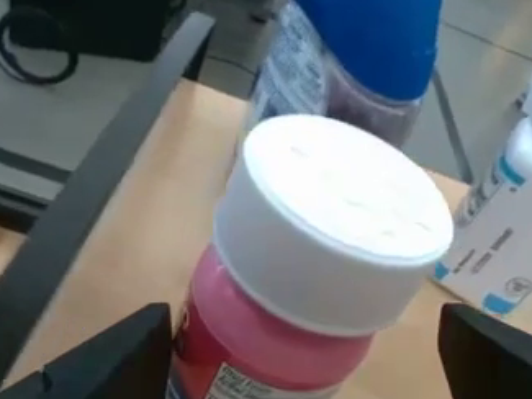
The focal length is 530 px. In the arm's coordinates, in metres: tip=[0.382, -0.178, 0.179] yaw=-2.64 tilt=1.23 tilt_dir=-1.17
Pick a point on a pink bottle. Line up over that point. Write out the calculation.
Pink bottle: pixel (333, 218)
Going straight down, the gripper lands at: (311, 321)
Gap right in the image: about -0.007 m (measured parallel to the ground, though from here the point appears right of the landing spot)
Gap up in the image: about -0.007 m (measured parallel to the ground, though from here the point appears above the landing spot)
Image right, in the arm's axes = (cos(yaw), sin(yaw)) = (cos(-2.64), sin(-2.64)) = (-0.877, -0.481)
Image up, in the arm's axes = (-sin(yaw), cos(yaw)) = (0.481, -0.877)
Move = gap right * image right + gap up * image up = -0.007 * (-0.877, -0.481) + (-0.007) * (0.481, -0.877) = (0.003, 0.010) m
Target = tip + move = (0.382, -0.178) + (0.003, 0.010) = (0.385, -0.168) m
Length of the move = sqrt(0.003^2 + 0.010^2) = 0.010 m
Lined up already (within 0.02 m)? 0.010 < 0.02, so yes
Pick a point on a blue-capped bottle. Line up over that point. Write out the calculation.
Blue-capped bottle: pixel (351, 59)
Going straight down, the gripper lands at: (311, 321)
Gap right in the image: about 0.009 m
Gap up in the image: about 0.077 m
Image right, in the arm's axes = (cos(yaw), sin(yaw)) = (cos(-2.64), sin(-2.64)) = (-0.877, -0.481)
Image up, in the arm's axes = (-sin(yaw), cos(yaw)) = (0.481, -0.877)
Move = gap right * image right + gap up * image up = 0.009 * (-0.877, -0.481) + 0.077 * (0.481, -0.877) = (0.029, -0.072) m
Target = tip + move = (0.382, -0.178) + (0.029, -0.072) = (0.411, -0.250) m
Length of the move = sqrt(0.029^2 + (-0.072)^2) = 0.078 m
Lined up already (within 0.02 m)? 0.078 >= 0.02, so no
